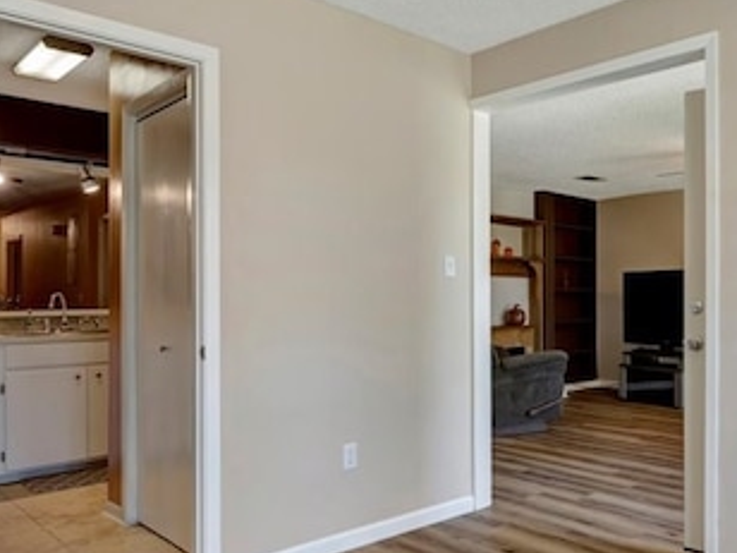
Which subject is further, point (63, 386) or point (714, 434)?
point (63, 386)

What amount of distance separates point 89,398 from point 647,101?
14.1 feet

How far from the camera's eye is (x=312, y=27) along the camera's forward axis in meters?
3.17

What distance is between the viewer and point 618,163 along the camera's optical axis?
6.67m

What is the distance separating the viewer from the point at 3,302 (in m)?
6.22

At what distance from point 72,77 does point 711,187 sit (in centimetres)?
367

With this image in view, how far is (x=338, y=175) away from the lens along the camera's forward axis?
322 centimetres

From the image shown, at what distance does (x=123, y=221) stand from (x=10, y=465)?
1974 mm

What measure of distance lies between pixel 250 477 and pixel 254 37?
180 cm

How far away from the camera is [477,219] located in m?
3.70

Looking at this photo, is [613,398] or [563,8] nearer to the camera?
[563,8]

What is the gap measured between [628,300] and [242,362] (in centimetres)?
620

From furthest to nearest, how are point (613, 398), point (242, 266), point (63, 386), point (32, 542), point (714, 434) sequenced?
1. point (613, 398)
2. point (63, 386)
3. point (32, 542)
4. point (242, 266)
5. point (714, 434)

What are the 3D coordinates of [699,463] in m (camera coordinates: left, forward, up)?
(-1.42, 2.71, -0.81)

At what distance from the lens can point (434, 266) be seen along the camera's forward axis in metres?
3.55

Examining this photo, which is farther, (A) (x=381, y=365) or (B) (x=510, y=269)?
(B) (x=510, y=269)

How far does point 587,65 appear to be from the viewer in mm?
3058

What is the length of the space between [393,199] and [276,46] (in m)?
0.84

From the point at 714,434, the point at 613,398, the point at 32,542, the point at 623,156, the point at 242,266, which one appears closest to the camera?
the point at 714,434

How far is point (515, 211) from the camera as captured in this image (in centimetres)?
841

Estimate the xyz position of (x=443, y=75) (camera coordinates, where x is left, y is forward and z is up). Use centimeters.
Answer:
(-42, 362, 105)

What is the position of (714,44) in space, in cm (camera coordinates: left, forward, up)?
(-137, 252, 93)

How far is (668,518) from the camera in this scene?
323 cm
